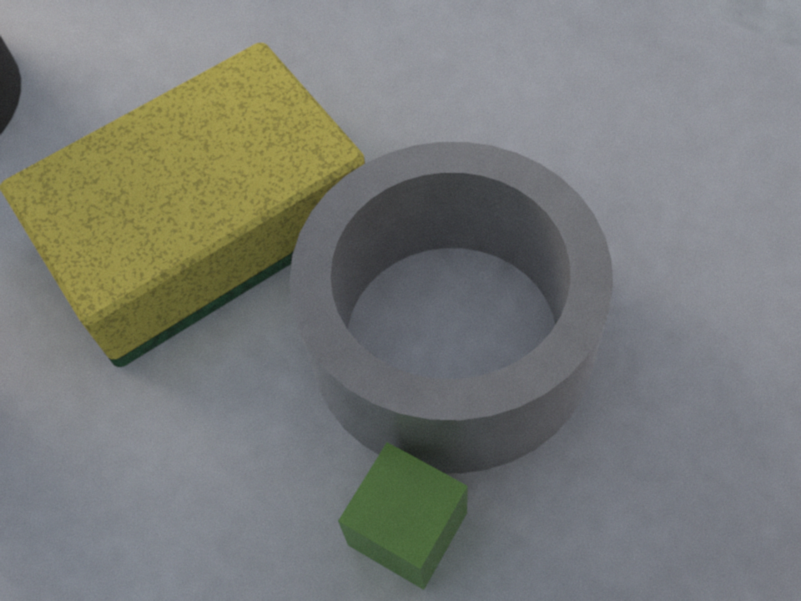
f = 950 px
Query: Report the depth value at the roll of tape. [millimetres] A rough figure will do.
Result: 342
Query: Determine whether the block at (405,515) is narrower than 74mm. (Y/N)
Result: Y
Query: Grasp planning: width of the roll of tape in millimetres? A rough figure will do.
Result: 100
Query: What's the z-distance of the sponge at (182,200) from the camera in millimetres? A rough figure will do.
Result: 335
